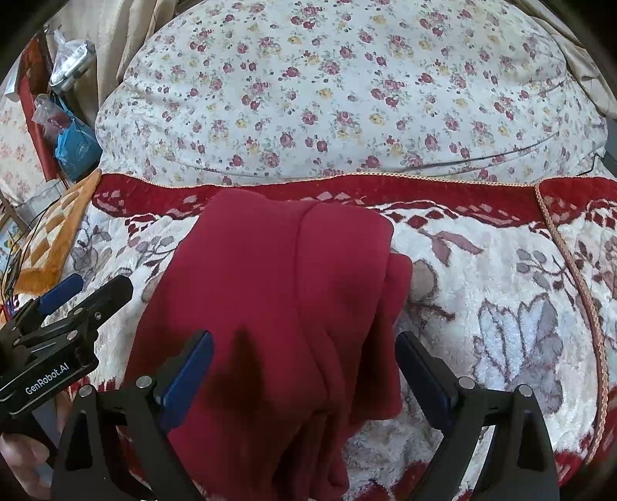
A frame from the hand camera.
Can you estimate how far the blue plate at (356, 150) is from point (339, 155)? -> I can't tell, because I don't see any blue plate.
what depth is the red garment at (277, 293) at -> around 5.6 inches
